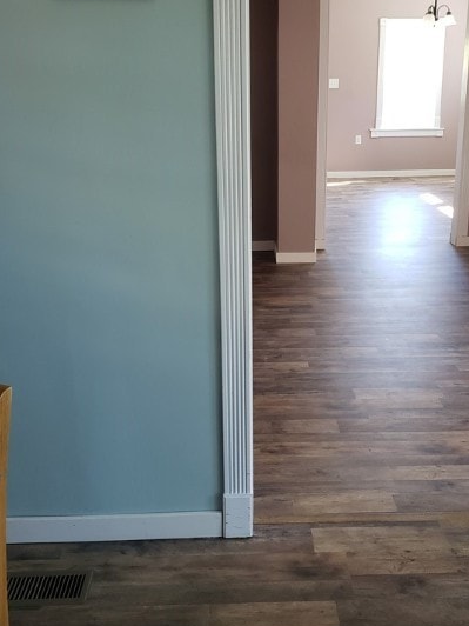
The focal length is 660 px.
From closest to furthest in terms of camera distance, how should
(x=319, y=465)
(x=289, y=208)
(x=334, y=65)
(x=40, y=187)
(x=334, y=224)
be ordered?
1. (x=40, y=187)
2. (x=319, y=465)
3. (x=289, y=208)
4. (x=334, y=224)
5. (x=334, y=65)

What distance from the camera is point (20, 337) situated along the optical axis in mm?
1988

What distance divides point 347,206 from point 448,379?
4352mm

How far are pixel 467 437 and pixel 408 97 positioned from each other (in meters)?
7.18

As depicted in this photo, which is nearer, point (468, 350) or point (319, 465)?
point (319, 465)

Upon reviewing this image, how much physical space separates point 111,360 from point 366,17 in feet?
25.5

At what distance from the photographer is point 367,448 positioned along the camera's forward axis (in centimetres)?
266

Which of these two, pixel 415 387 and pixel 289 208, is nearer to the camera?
pixel 415 387

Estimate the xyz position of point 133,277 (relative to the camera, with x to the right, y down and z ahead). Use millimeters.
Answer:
(-291, -105, 1937)

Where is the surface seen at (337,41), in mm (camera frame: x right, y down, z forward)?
(1342, -3521, 8423)

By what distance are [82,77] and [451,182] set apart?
7716mm

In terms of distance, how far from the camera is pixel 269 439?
276 centimetres

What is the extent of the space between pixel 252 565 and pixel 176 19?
1576 mm

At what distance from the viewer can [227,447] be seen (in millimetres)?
2075

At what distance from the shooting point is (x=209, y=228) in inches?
74.0

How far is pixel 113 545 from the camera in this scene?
85.2 inches

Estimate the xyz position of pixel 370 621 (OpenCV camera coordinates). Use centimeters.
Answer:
(37, 84, 182)

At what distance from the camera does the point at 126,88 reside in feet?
5.79

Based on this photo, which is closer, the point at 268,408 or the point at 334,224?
the point at 268,408

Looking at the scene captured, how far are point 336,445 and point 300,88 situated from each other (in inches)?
120

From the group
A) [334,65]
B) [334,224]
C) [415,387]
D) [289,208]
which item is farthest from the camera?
[334,65]

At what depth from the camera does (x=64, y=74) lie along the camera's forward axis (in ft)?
5.76

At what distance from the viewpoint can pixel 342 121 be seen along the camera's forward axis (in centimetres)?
875
